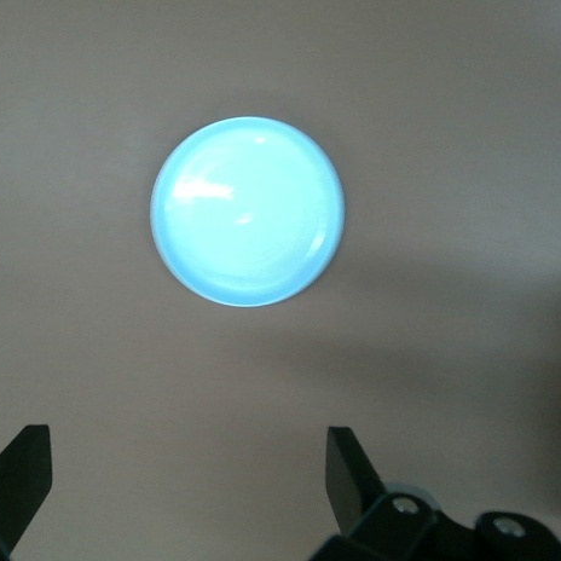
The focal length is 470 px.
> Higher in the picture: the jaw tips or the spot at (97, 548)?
The jaw tips are higher in the picture.
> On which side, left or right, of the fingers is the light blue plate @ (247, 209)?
I'd say right.
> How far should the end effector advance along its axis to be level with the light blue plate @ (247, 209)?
Close to 13 inches.
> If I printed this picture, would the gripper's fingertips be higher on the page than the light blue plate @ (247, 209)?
No.
